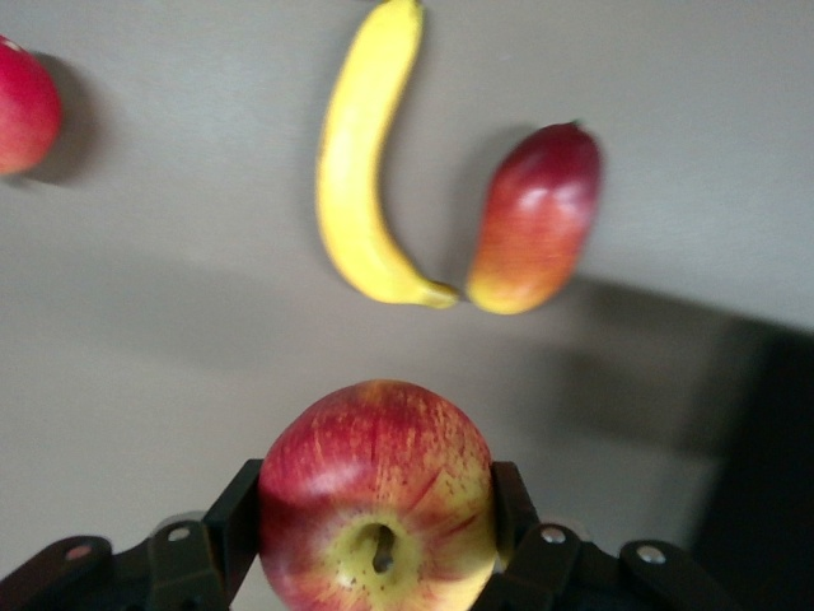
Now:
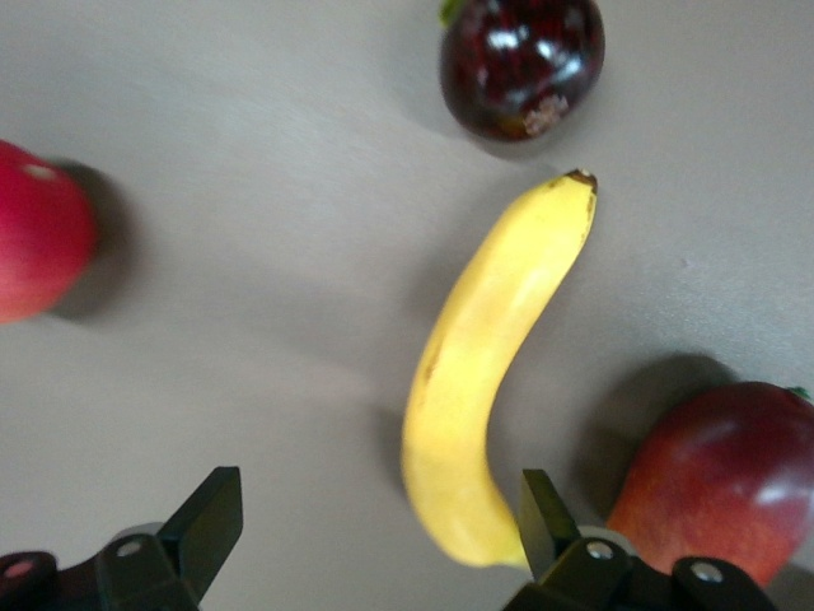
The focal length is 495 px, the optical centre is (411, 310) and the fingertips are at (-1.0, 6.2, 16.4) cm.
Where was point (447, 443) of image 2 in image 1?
[346, 201]
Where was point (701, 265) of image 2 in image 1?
[511, 55]
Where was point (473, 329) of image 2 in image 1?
[350, 116]
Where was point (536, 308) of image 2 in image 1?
[391, 94]
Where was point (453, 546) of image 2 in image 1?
[369, 286]
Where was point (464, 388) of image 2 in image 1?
[352, 159]
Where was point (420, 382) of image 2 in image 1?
[319, 160]
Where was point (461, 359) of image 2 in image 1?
[345, 138]
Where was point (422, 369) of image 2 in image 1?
[319, 151]
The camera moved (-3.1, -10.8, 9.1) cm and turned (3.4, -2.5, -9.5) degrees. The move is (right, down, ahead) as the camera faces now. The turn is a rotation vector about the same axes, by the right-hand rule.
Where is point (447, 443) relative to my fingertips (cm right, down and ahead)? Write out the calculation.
Match in image 1: (346, 201)
Lens distortion: small
Corrected for the turn = (346, 201) rotated by (-3.4, 2.5, 9.5) degrees = (385, 224)
Disparity in y = 224 − 443 = -219 px
Pixels from centre = 224 − 310 = -86 px
Depth = (focal length × move down − pixels from centre × move ahead) ÷ disparity = (495 × (-10.8) − (-86) × 9.1) ÷ (-219) = (-5346 − (-782.6)) ÷ (-219) = -4563.4 ÷ (-219) = 20.8 cm
Right of the camera = (x − centre x) × depth ÷ focal length = (447 − 411) × 20.8 ÷ 495 = 1.5 cm
Down from the camera = (y − centre y) × depth ÷ focal length = (443 − 310) × 20.8 ÷ 495 = 5.6 cm
Offset = (right, down, depth) − fingertips = (1.5, 5.6, 20.8) − (-1.0, 6.2, 16.4) = (2.5, -0.6, 4.4) cm
Is that point where the fingertips would close? no
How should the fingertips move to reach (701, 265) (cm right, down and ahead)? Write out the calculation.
Match in image 1: (511, 55)
Lens distortion: small
Corrected for the turn = (511, 55) rotated by (-3.4, 2.5, 9.5) degrees = (568, 110)
Disparity in y = 110 − 265 = -155 px
Pixels from centre = 110 − 310 = -200 px
Depth = (focal length × move down − pixels from centre × move ahead) ÷ disparity = (495 × (-10.8) − (-200) × 9.1) ÷ (-155) = (-5346 − (-1820)) ÷ (-155) = -3526 ÷ (-155) = 22.7 cm
Right of the camera = (x − centre x) × depth ÷ focal length = (701 − 411) × 22.7 ÷ 495 = 13.3 cm
Down from the camera = (y − centre y) × depth ÷ focal length = (265 − 310) × 22.7 ÷ 495 = -2.1 cm
Offset = (right, down, depth) − fingertips = (13.3, -2.1, 22.7) − (-1.0, 6.2, 16.4) = (14.3, -8.3, 6.3) cm
Is that point where the fingertips would close? no
